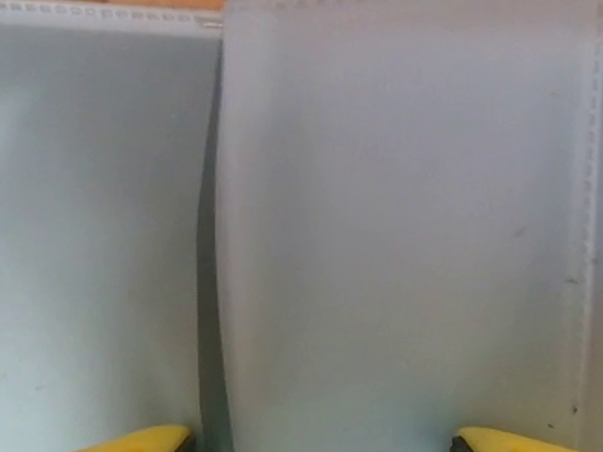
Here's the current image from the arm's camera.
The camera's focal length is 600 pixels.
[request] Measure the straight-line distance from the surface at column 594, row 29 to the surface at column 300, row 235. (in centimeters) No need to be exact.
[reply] 5 centimeters
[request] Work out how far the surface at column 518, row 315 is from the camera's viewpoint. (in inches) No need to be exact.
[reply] 3 inches
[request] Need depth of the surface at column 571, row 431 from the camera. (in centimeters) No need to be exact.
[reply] 8 centimeters
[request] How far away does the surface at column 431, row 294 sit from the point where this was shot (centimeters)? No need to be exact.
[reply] 8 centimeters
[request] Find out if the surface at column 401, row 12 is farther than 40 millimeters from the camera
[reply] yes
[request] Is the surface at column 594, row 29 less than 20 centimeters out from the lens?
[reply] yes
